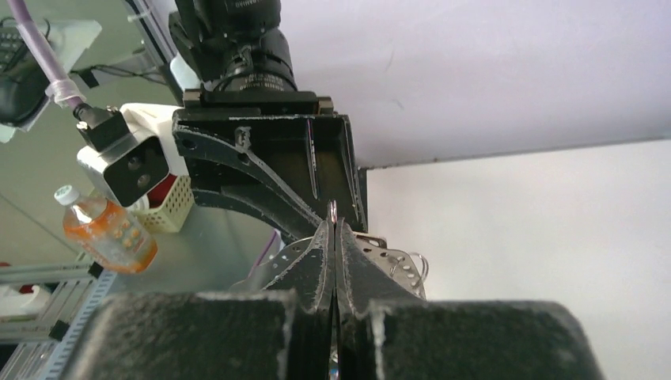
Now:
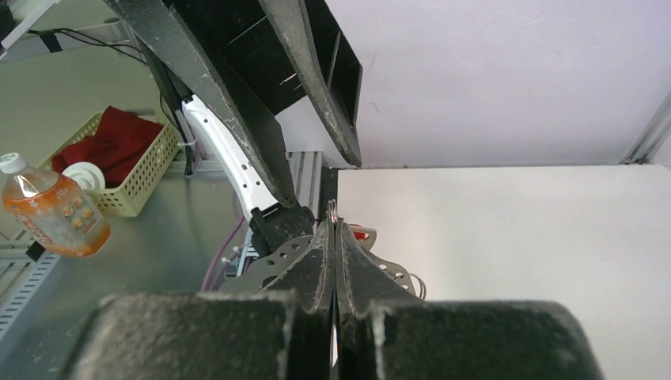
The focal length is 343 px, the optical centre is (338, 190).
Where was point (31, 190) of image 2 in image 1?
[85, 217]
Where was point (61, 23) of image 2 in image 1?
[95, 60]
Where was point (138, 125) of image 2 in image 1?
hidden
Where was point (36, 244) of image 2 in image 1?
[95, 264]
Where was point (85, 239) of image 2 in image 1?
[135, 257]
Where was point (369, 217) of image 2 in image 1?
[399, 214]
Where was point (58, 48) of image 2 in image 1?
[96, 84]
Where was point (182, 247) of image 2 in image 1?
[222, 258]
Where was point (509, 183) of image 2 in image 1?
[548, 169]
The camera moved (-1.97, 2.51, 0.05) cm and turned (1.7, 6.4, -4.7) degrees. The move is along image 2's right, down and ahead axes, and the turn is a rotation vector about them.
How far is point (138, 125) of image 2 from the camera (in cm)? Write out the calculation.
Match in image 1: hidden, so can't triangulate
Depth by eye ~ 76.8 cm
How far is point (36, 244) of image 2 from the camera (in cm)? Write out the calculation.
Match in image 1: (95, 264)
Lens distortion: small
Corrected for the turn = (95, 264) rotated by (-1.7, -6.4, 4.7) degrees = (24, 258)
Shift in y = 258 - 244 = 14 px
Pixels from centre = 258 - 190 = 68 px
Depth = (focal length * move down - pixels from centre * move ahead) / shift = (343 * 2.51 - 68 * 0.05) / 14 = (860.93 - 3.4) / 14 = 857.53 / 14 = 61.3 cm
